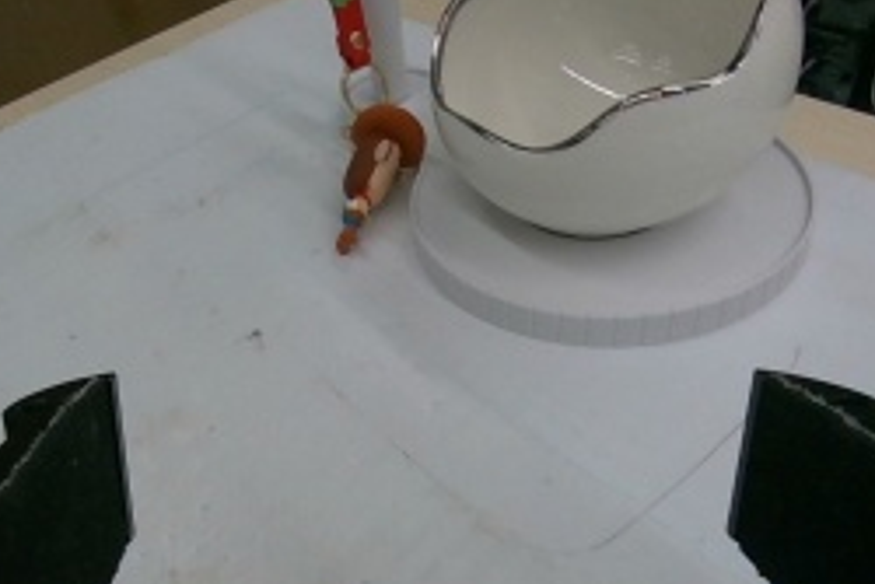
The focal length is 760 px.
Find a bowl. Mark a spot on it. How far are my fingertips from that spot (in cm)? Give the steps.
Where the fingertips would meet: pixel (409, 428), depth ≈ 11.2 cm
Bowl: pixel (614, 68), depth ≈ 33.2 cm
Forward = object depth - fingertip depth = 33.2 - 11.2 = 22.0 cm
Right of the fingertips ≈ 10.7 cm
Down from the fingertips ≈ -14.5 cm
Straight-line distance = √(forward² + right² + down²) = √(22.0² + 10.7² + (-14.5)²) = 28.4 cm
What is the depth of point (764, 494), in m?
0.095
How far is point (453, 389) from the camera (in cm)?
28.6
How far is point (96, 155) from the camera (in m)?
0.462
